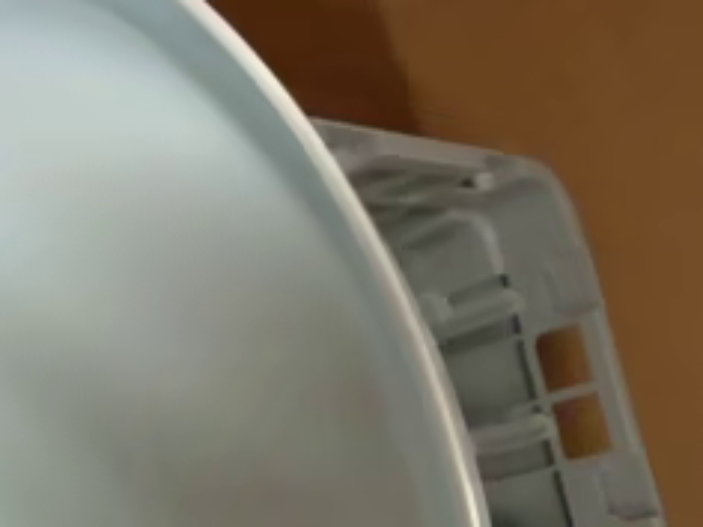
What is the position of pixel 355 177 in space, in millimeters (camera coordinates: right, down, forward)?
(3, -31, 360)

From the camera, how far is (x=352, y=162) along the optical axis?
34.5cm

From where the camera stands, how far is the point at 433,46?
0.53 m

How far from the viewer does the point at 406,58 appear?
54.4cm

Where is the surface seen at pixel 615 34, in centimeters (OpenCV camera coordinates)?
(13.1, -11.3, 46.9)

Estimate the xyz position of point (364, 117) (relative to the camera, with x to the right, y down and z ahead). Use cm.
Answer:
(0.9, -7.6, 51.5)

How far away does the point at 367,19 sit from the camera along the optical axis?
0.55 metres

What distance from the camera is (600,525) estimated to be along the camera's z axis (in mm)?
421

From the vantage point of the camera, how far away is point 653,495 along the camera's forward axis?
412 mm

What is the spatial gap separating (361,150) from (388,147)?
1.3cm

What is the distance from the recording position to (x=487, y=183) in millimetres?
423

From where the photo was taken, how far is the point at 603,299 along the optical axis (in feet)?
1.52

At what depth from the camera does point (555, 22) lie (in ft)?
1.61
